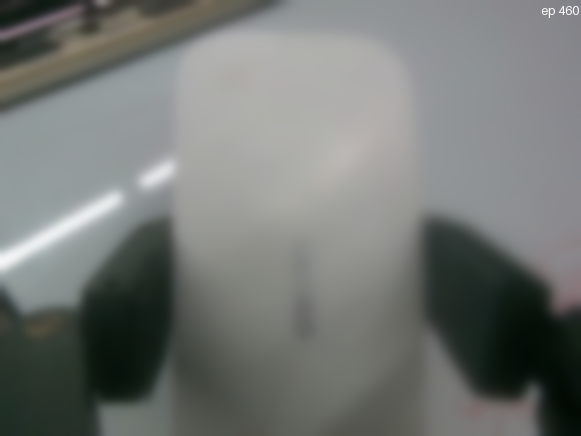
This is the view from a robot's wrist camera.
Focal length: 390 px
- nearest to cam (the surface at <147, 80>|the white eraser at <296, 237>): white eraser at <296, 237>
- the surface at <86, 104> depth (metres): 0.15
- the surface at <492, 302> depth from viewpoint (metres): 0.07
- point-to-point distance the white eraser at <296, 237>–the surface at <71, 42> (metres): 1.46
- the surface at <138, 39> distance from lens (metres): 1.17
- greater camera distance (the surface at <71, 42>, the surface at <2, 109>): surface at <71, 42>
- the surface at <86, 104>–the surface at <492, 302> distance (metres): 0.16
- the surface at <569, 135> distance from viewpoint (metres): 0.27
